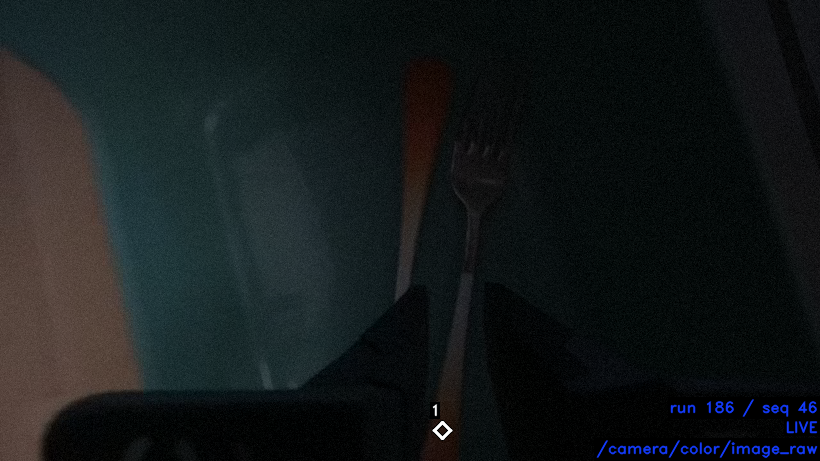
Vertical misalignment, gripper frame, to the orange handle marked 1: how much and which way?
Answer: That's 2.3 inches down, gripper frame.
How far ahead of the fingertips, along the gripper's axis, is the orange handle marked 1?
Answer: About 0.5 inches, forward only.
